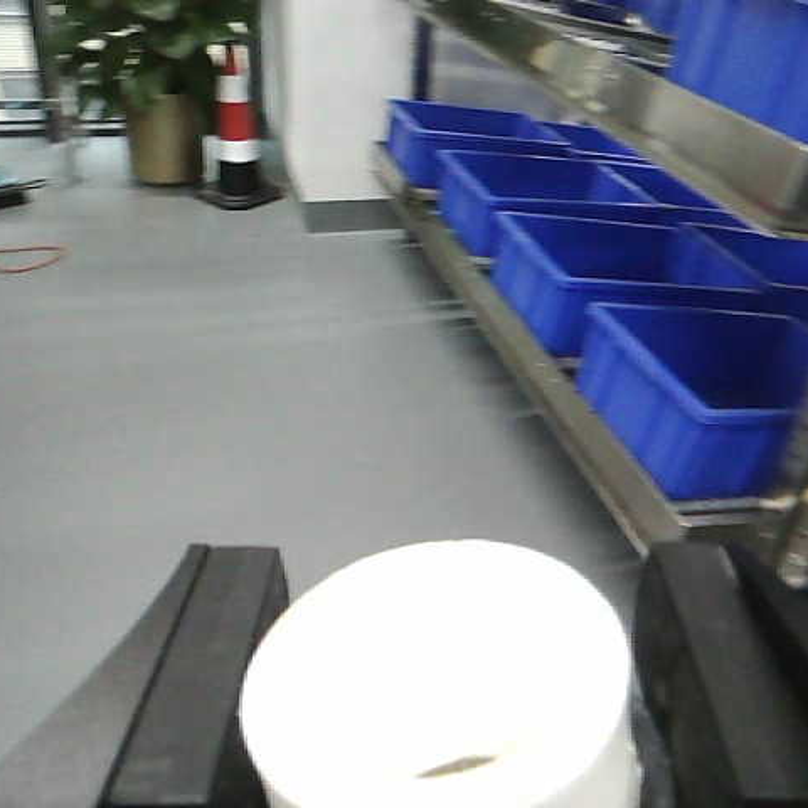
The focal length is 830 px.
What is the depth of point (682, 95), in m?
1.10
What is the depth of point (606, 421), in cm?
134.9
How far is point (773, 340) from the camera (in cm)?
153.8
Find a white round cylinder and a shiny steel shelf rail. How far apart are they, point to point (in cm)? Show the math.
White round cylinder: at (450, 674), depth ≈ 11.3 cm
Shiny steel shelf rail: at (637, 504), depth ≈ 124.3 cm
Difference in the image plane ≈ 30.0 cm
Depth difference = 124.3 - 11.3 = 113.0 cm
Total distance = √(difference in the image plane² + depth difference²) = √(30.0² + 113.0²) = 116.9 cm
